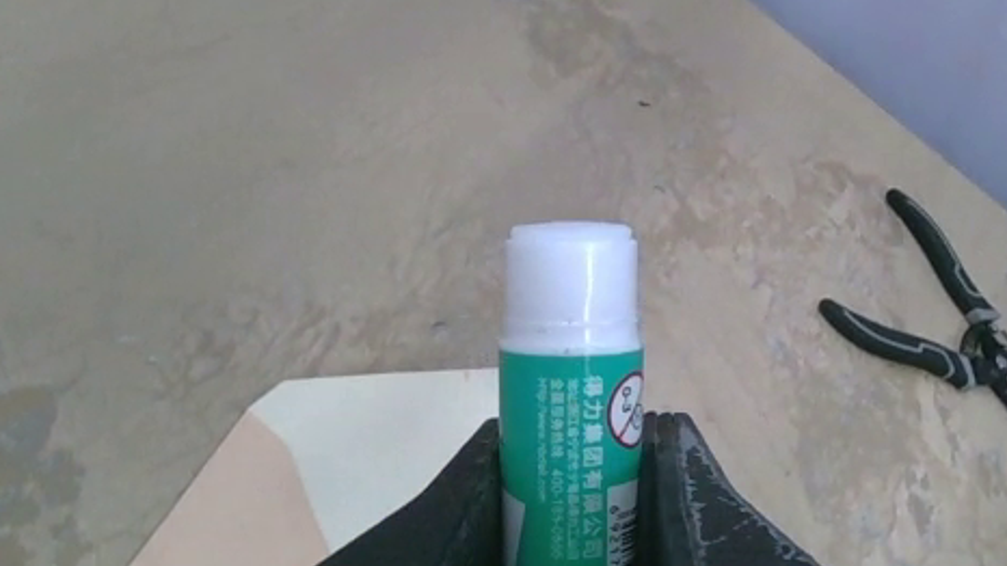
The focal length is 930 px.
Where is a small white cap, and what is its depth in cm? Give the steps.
Position in the image: (569, 258)
Opposite edges: (507, 279), (636, 275)
Span in pixels = sqrt((636 - 507)^2 + (279 - 275)^2) = 129 px
Physical span: about 1.7 cm
Depth = focal length * physical span / span in pixels = 930 * 1.7 / 129 = 12.3 cm
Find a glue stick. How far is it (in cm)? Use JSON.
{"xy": [569, 318], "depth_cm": 11.6}
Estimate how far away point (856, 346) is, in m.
0.527
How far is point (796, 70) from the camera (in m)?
0.639
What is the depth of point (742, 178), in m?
0.556
